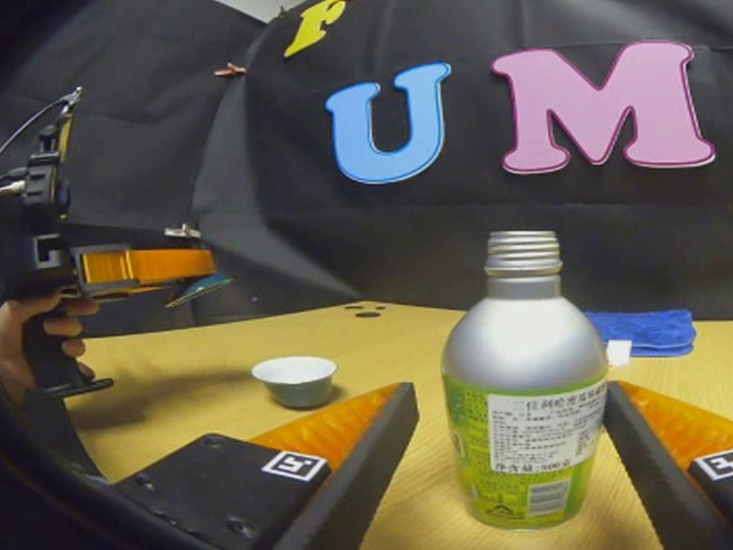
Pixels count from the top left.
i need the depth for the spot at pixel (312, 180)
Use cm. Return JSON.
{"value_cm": 81}

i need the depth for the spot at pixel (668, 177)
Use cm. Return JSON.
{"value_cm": 37}

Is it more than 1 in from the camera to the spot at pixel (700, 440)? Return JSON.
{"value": true}

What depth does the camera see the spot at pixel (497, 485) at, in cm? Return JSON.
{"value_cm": 12}

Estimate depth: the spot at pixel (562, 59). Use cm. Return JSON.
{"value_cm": 42}

